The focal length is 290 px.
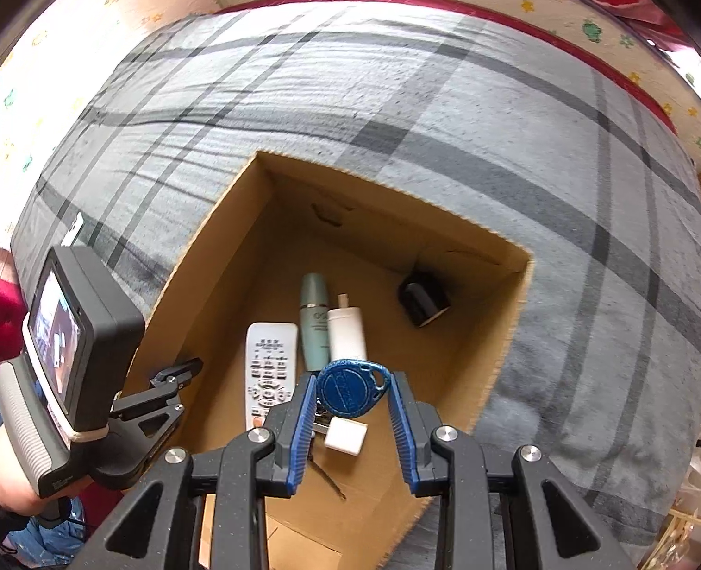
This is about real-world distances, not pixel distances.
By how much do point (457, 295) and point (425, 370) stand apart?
0.075 meters

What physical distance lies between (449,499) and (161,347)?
0.213m

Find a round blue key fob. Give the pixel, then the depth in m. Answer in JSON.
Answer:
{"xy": [351, 389], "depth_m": 0.113}

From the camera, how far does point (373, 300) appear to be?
0.262 m

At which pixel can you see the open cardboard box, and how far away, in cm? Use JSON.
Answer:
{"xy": [214, 217], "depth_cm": 19.1}

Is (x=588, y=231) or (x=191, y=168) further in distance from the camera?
(x=191, y=168)

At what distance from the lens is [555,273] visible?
24.4 centimetres

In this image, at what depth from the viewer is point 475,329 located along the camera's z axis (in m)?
0.213

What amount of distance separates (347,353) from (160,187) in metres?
0.401

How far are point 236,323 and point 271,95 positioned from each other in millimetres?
389

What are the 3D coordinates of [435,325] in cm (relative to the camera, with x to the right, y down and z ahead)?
(7.7, 3.6, 24.7)

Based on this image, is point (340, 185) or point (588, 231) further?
point (588, 231)

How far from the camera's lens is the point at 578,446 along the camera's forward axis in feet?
0.603

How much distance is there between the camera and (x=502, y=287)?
0.187 metres

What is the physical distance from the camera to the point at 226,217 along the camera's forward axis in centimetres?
20.0

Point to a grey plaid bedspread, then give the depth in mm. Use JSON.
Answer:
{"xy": [450, 101], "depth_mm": 332}

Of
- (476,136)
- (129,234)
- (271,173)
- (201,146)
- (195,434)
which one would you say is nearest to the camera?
(271,173)

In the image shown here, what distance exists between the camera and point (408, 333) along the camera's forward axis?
24.8 cm

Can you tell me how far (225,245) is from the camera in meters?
0.208

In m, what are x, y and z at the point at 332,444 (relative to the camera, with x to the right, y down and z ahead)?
(-0.015, 0.126, 0.201)
